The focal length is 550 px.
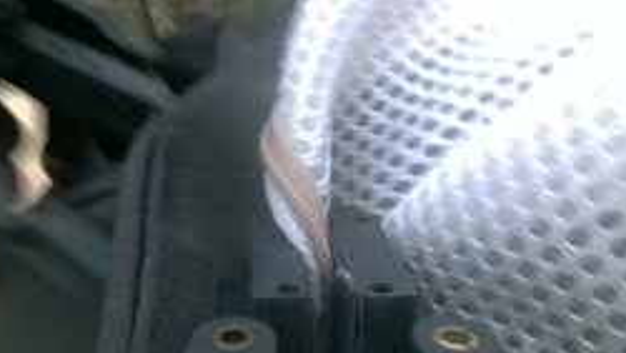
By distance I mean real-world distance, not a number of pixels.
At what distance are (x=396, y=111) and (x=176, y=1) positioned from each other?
0.17 m

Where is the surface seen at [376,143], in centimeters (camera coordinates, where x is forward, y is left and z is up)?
(12.2, -1.4, 0.7)

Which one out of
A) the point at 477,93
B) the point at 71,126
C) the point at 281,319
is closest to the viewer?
the point at 281,319

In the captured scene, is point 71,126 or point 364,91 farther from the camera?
point 71,126

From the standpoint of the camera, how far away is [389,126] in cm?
12.2

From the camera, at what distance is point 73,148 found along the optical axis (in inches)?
7.02

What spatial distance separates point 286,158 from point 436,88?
0.04 meters

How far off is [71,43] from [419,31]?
0.10 metres

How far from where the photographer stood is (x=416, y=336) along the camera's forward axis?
0.07 metres

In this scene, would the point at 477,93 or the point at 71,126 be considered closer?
the point at 477,93

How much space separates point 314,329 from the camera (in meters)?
0.08

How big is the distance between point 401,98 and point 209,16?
6.93 inches

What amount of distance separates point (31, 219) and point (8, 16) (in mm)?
60

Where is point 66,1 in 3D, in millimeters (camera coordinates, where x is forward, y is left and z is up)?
(163, 75, 53)

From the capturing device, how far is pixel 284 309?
2.94 inches

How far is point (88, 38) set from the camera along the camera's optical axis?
0.540 ft

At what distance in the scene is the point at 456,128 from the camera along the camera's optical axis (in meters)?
0.12

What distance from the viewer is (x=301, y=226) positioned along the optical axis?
0.09 m

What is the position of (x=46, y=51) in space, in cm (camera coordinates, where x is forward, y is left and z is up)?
(15.2, 7.7, 3.6)

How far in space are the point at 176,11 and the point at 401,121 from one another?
6.72 inches

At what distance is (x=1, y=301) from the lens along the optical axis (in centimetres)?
22.5

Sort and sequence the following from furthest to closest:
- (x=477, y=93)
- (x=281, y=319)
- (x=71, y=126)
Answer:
(x=71, y=126) → (x=477, y=93) → (x=281, y=319)
